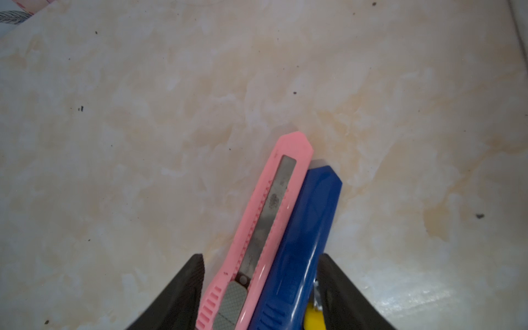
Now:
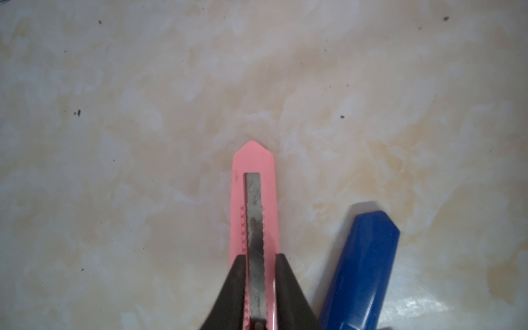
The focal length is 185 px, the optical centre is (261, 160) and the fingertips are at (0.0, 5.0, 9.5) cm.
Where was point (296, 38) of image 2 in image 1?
[254, 31]
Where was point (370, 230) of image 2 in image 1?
[314, 183]
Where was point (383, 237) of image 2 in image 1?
[325, 187]
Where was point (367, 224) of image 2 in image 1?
[313, 178]
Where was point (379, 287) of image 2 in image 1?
[323, 232]
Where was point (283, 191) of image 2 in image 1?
[250, 159]
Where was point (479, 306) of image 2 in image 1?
[417, 245]
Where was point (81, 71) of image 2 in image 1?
[83, 74]
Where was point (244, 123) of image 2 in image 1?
[215, 105]
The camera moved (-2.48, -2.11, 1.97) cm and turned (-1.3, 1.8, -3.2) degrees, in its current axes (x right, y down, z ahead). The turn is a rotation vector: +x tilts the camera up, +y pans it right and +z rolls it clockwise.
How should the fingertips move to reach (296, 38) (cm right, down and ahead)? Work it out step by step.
Match in image 1: (254, 31)
Lens distortion: small
Corrected for the turn = (254, 31) rotated by (1.3, -1.8, 3.2) degrees = (255, 24)
Disparity in x = 255 − 296 = -41 px
Pixels from centre = 255 − 261 = -6 px
Depth = (focal length × move right − pixels from centre × move ahead) / disparity = (185 × (-2.48) − (-6) × 1.97) / (-41) = (-458.8 − (-11.82)) / (-41) = -446.98 / (-41) = 10.9 cm
Right of the camera ≈ 2.1 cm
Down from the camera ≈ -6.8 cm
From the fingertips = (right, down, depth) − fingertips = (2.1, -6.8, 10.9) − (0.0, 5.0, 9.5) = (2.1, -11.8, 1.4) cm
Between the fingers? no
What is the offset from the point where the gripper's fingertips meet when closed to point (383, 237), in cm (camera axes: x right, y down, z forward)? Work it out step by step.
Match in image 1: (325, 187)
Lens distortion: small
Corrected for the turn = (325, 187) rotated by (1.3, -1.8, 3.2) degrees = (317, 186)
Disparity in x = 317 − 383 = -66 px
Pixels from centre = 317 − 261 = 56 px
Depth = (focal length × move right − pixels from centre × move ahead) / disparity = (185 × (-2.48) − 56 × 1.97) / (-66) = (-458.8 − 110.32) / (-66) = -569.12 / (-66) = 8.6 cm
Right of the camera ≈ 5.7 cm
Down from the camera ≈ 3.4 cm
From the fingertips = (right, down, depth) − fingertips = (5.7, 3.4, 8.6) − (0.0, 5.0, 9.5) = (5.7, -1.6, -0.9) cm
Between the fingers? no
